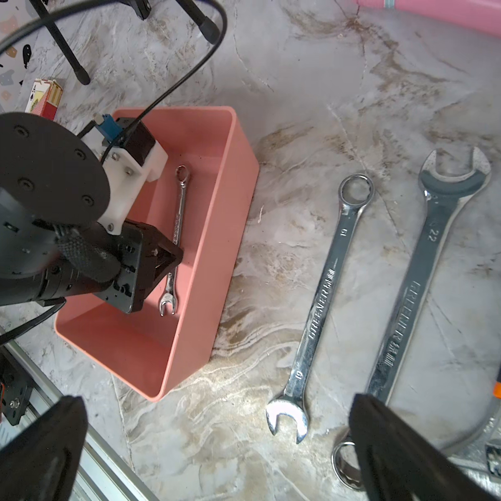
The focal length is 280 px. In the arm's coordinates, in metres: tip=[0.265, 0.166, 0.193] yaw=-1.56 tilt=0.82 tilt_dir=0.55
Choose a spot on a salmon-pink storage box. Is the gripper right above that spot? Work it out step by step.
Salmon-pink storage box: at (143, 353)
Where the gripper would land: (319, 352)
Error right in the picture ≈ -0.173 m
Error up in the picture ≈ -0.008 m
Picture right, in the arm's axes = (cos(yaw), sin(yaw)) = (cos(-1.56), sin(-1.56)) = (0.011, -1.000)
Picture up, in the arm's axes = (-sin(yaw), cos(yaw)) = (1.000, 0.011)
Move = error right * picture right + error up * picture up = -0.173 * (0.011, -1.000) + (-0.008) * (1.000, 0.011) = (-0.010, 0.173) m
New position = tip + move = (0.265, 0.166) + (-0.010, 0.173) = (0.255, 0.339) m
Distance to move = sqrt((-0.010)^2 + 0.173^2) = 0.173 m
Lined up (within 0.02 m)? 0.173 >= 0.02, so no
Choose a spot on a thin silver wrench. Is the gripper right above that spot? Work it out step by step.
Thin silver wrench: at (182, 173)
Where the gripper would land: (319, 352)
Error right in the picture ≈ -0.146 m
Error up in the picture ≈ 0.188 m
Picture right, in the arm's axes = (cos(yaw), sin(yaw)) = (cos(-1.56), sin(-1.56)) = (0.011, -1.000)
Picture up, in the arm's axes = (-sin(yaw), cos(yaw)) = (1.000, 0.011)
Move = error right * picture right + error up * picture up = -0.146 * (0.011, -1.000) + 0.188 * (1.000, 0.011) = (0.186, 0.148) m
New position = tip + move = (0.265, 0.166) + (0.186, 0.148) = (0.451, 0.314) m
Distance to move = sqrt(0.186^2 + 0.148^2) = 0.238 m
Lined up (within 0.02 m)? 0.238 >= 0.02, so no
